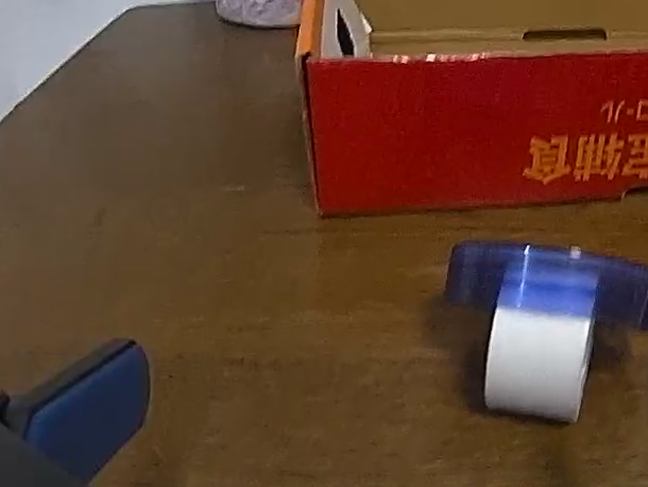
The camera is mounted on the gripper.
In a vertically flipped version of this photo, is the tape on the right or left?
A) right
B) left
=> A
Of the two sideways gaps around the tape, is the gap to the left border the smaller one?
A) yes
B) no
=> B
